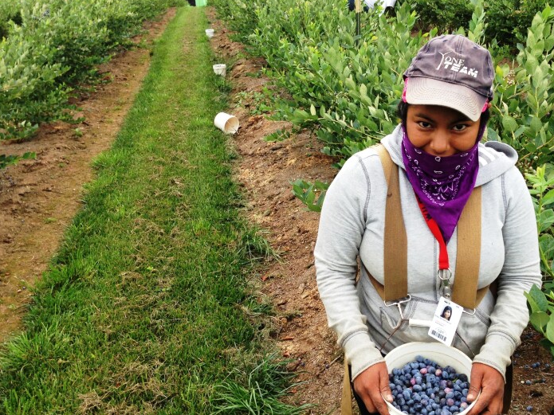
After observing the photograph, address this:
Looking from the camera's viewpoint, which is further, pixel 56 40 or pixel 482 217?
pixel 56 40

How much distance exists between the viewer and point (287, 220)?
4653 mm

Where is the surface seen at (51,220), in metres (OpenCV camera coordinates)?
(-2.21, 0.13, 5.17)

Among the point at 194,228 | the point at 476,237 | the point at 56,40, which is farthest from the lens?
the point at 56,40

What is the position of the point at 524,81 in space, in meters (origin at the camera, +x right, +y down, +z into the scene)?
(1.49, -0.76, 3.05)

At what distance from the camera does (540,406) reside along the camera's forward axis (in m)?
2.39

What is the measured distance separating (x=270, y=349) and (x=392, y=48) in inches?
99.8

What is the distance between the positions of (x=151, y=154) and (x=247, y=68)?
4.04m

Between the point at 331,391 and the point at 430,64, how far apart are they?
202cm

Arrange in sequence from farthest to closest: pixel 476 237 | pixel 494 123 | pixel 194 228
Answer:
pixel 194 228 → pixel 494 123 → pixel 476 237

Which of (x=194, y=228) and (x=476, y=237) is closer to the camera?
(x=476, y=237)

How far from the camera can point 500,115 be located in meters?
2.71

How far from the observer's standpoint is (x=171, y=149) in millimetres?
6684

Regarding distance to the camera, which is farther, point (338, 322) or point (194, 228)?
point (194, 228)

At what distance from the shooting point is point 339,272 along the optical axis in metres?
1.74

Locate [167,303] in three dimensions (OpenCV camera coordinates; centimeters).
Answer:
(-79, 70, 380)

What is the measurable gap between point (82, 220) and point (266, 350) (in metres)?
2.67

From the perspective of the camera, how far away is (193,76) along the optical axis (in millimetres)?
10525

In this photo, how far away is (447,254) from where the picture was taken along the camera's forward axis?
5.21ft

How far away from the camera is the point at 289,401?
2.90 meters

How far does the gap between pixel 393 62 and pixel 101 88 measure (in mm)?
7460

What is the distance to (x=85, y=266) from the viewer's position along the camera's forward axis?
426 cm

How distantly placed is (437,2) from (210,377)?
412 inches
